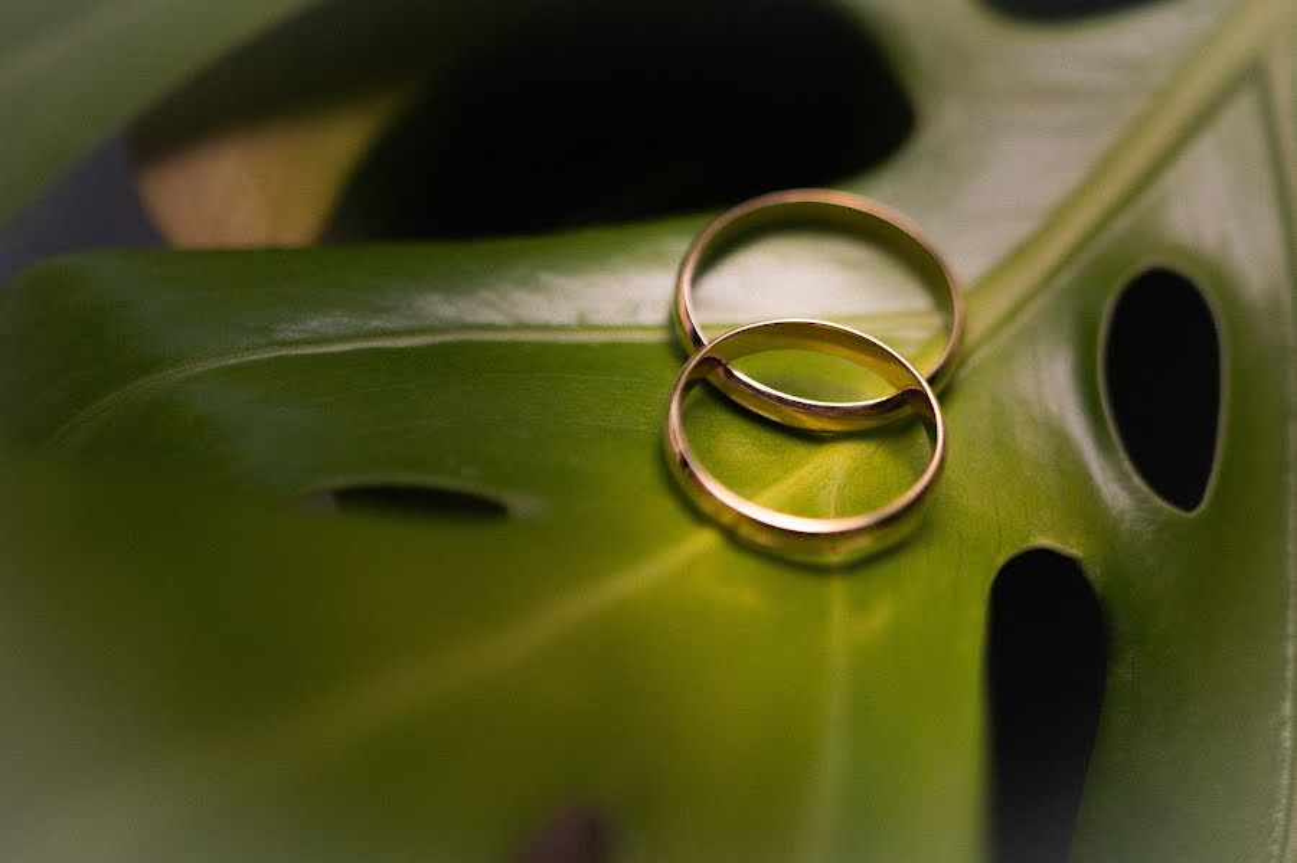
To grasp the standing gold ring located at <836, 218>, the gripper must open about 2 centimeters.
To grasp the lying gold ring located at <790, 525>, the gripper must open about 2 centimeters.
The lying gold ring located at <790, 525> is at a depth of 12 centimeters.
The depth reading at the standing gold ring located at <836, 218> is 14 centimeters.
